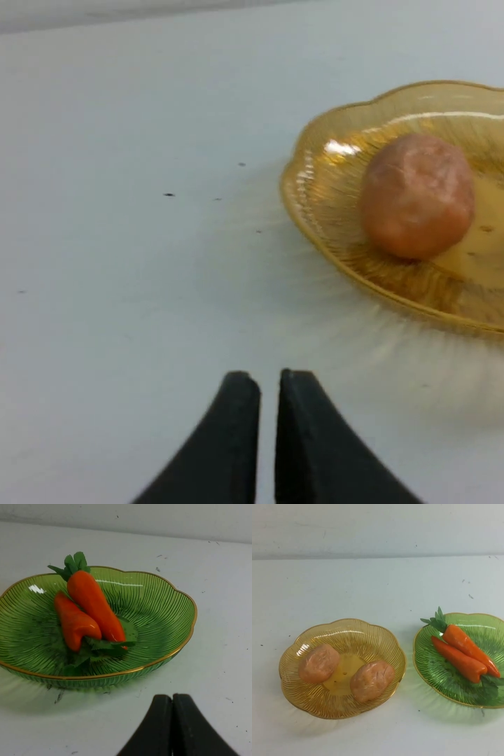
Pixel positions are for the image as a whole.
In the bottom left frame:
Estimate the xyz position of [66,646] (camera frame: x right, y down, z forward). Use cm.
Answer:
(-6.8, 1.9, 38.0)

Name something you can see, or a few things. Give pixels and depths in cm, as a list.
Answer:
- green plate (158, 602): 42.7 cm

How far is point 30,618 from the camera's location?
0.409m

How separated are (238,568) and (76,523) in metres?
0.372

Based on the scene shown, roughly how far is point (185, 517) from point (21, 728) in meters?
0.546

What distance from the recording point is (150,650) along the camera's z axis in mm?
369

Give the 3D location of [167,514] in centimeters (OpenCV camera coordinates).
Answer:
(8.9, -24.4, 67.3)

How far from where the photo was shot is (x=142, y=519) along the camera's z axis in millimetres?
690

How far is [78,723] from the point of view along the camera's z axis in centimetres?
28.8

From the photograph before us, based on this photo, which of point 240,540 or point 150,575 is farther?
point 240,540

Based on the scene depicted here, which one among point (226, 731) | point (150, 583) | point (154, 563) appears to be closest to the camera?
point (226, 731)

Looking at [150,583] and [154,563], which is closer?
[150,583]

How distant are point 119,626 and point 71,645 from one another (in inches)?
2.23

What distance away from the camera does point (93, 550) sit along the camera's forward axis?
62.4 centimetres

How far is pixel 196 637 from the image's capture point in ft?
1.295

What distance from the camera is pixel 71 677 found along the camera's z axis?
10.92 inches

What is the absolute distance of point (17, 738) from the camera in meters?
0.277
